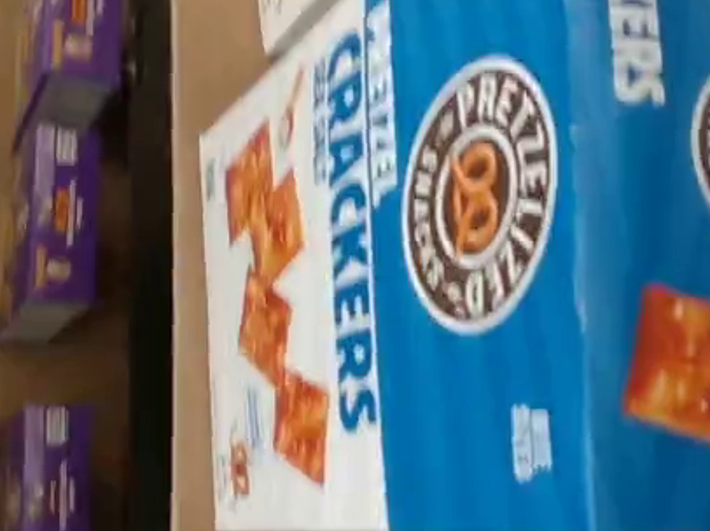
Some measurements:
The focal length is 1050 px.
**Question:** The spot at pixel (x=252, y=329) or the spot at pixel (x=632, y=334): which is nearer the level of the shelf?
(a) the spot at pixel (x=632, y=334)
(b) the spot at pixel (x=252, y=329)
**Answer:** b

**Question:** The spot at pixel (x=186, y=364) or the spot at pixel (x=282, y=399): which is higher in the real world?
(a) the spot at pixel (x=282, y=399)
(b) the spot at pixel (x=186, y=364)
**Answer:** a

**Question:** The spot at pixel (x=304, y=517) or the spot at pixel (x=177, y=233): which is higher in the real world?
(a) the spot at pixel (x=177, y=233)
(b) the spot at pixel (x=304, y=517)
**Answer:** b

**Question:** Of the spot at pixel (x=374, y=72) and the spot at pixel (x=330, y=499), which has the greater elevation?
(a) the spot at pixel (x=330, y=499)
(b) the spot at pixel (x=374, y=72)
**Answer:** b

